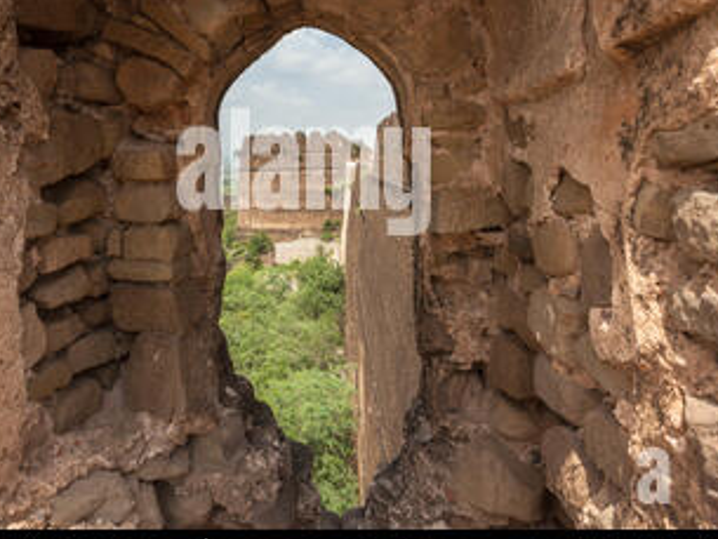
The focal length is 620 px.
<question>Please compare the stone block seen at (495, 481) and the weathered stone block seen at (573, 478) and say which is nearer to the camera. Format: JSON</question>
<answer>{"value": "weathered stone block"}</answer>
